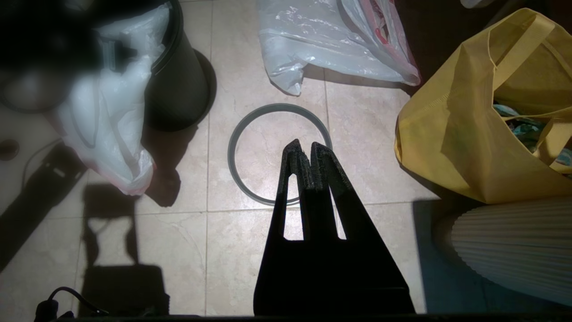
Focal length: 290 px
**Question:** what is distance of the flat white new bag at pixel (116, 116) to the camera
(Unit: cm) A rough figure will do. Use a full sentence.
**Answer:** From the lens, the flat white new bag at pixel (116, 116) is about 45cm away.

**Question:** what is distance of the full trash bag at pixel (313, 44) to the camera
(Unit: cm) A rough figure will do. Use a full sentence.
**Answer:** Measured from the camera, the full trash bag at pixel (313, 44) is 69cm away.

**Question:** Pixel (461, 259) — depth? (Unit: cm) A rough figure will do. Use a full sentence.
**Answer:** The camera sees pixel (461, 259) at a depth of 54cm.

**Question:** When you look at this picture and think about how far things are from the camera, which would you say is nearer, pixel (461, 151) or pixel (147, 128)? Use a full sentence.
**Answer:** Depth-wise, of pixel (461, 151) and pixel (147, 128), the nearer is pixel (461, 151).

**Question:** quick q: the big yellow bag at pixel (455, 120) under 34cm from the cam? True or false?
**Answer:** False

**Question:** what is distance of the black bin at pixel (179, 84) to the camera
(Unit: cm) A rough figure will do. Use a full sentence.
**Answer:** The distance from the camera to the black bin at pixel (179, 84) is 56cm.

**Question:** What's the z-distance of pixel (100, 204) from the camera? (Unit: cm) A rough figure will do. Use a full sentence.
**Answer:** Seen from the camera, pixel (100, 204) lies at a depth of 68cm.

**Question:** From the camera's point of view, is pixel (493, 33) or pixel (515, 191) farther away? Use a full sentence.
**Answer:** For pixel (515, 191) versus pixel (493, 33), the deeper object is pixel (515, 191).

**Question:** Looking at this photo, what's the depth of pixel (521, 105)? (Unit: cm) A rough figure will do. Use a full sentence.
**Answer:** The distance between the camera and pixel (521, 105) comes out to 47cm.

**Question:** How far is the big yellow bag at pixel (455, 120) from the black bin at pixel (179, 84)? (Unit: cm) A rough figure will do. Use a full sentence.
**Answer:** The real-world distance between the big yellow bag at pixel (455, 120) and the black bin at pixel (179, 84) is approximately 52cm.

